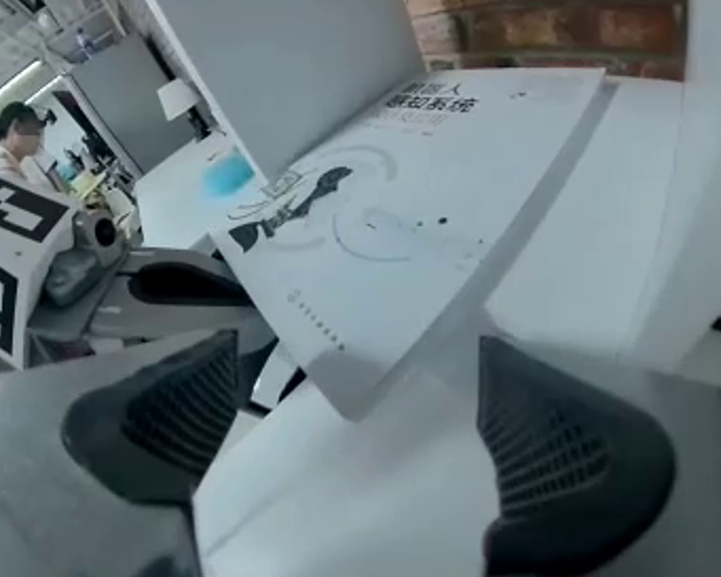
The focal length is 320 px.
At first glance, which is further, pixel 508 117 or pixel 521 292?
pixel 508 117

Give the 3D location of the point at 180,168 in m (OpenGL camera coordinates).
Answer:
(-0.885, 0.541, -1.356)

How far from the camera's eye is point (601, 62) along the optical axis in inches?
8.73

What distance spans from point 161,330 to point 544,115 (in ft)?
0.863

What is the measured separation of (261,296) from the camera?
17.8cm

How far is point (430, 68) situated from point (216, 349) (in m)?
0.461

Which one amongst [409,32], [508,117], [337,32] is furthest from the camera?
[409,32]

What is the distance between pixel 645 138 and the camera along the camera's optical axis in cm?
13.8

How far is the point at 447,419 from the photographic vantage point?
1.167 ft

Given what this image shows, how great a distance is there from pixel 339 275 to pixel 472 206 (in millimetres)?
79

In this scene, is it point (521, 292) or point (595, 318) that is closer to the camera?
point (595, 318)

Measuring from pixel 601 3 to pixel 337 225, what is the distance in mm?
314

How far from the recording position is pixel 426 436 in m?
0.354

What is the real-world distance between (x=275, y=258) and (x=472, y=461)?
0.938 ft

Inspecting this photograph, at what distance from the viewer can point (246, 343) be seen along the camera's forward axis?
0.588 feet

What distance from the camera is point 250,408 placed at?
18.79 inches

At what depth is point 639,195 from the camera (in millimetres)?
124

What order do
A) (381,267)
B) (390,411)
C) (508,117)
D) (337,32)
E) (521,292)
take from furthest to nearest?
(390,411) → (337,32) → (508,117) → (381,267) → (521,292)

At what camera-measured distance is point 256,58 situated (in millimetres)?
190

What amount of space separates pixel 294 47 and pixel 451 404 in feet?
1.272

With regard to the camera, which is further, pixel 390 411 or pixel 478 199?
pixel 390 411

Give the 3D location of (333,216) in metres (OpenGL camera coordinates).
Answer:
(-0.017, 0.044, -0.196)

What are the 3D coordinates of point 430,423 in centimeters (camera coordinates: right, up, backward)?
(7.5, -15.1, -36.1)
